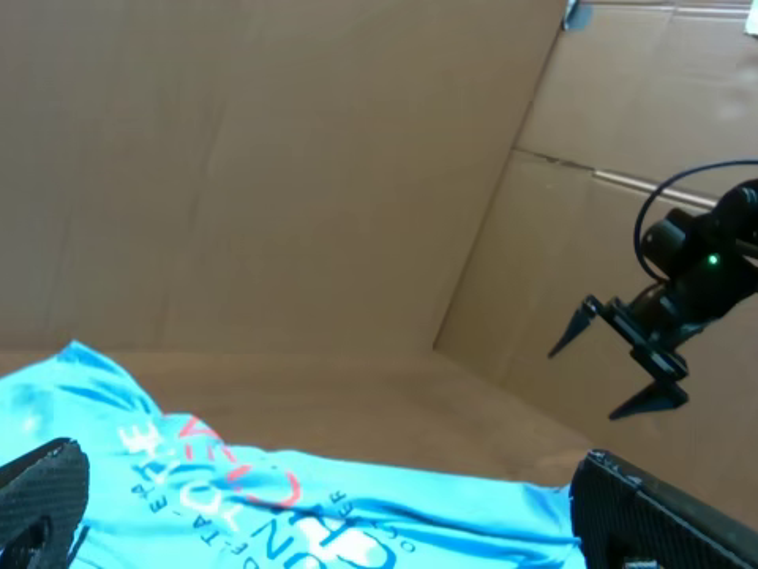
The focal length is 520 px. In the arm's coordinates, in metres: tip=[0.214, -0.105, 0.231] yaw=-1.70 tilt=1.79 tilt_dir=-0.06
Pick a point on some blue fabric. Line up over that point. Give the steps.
Blue fabric: at (202, 503)
Spot straight below the gripper: below the image
Offset right in the image ≈ -0.029 m
Offset up in the image ≈ 0.304 m
Image right, in the arm's axes = (cos(yaw), sin(yaw)) = (cos(-1.70), sin(-1.70)) = (-0.129, -0.992)
Image up, in the arm's axes = (-sin(yaw), cos(yaw)) = (0.992, -0.129)
Move = offset right × image right + offset up × image up = -0.029 × (-0.129, -0.992) + 0.304 × (0.992, -0.129) = (0.305, -0.010) m
New position = tip + move = (0.214, -0.105) + (0.305, -0.010) = (0.519, -0.115) m
Distance to move = √(0.305² + (-0.010)²) = 0.305 m
Lined up to begin with (within 0.02 m)? 0.305 ≥ 0.02, so no
